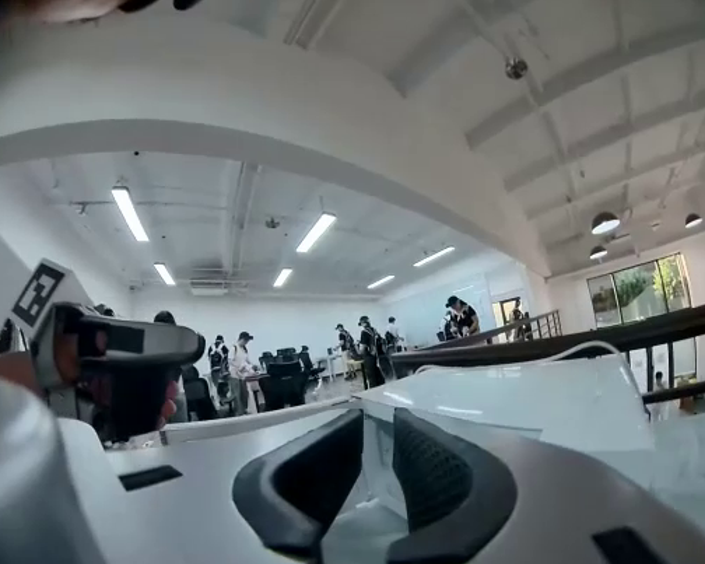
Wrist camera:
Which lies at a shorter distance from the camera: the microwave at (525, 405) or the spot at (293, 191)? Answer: the microwave at (525, 405)
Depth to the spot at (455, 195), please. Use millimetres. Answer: 1951 mm
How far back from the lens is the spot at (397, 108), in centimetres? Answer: 184.7 cm
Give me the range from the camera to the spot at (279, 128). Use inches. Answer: 40.8 in
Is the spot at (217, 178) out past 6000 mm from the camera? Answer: no
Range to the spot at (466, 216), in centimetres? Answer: 196.6 cm
